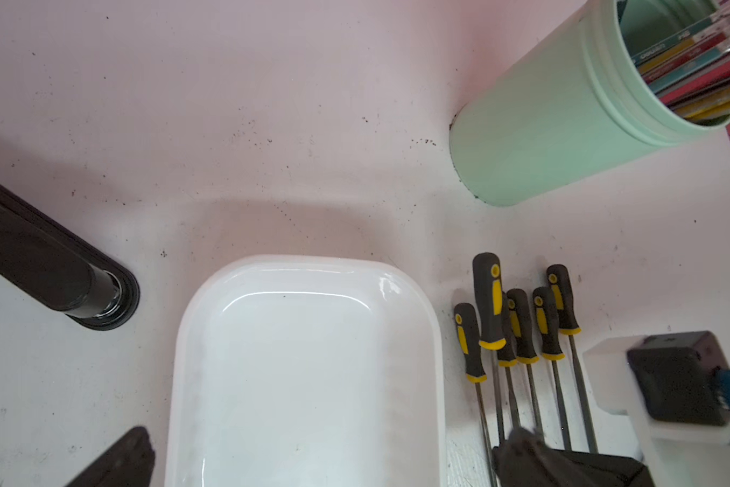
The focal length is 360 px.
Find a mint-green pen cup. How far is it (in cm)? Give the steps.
Location: (569, 116)
Endpoints: (563, 23), (615, 166)
Span in pixels = sqrt((615 - 563)**2 + (166 - 23)**2) = 152 px
Physical span ~ 9.5 cm
Distance from the camera = focal length * physical span / span in pixels = 360 * 9.5 / 152 = 22.5 cm
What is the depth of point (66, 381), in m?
0.233
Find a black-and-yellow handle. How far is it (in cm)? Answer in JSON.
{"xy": [486, 261], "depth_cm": 26.5}
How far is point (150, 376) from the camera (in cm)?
24.6
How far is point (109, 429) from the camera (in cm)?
23.5
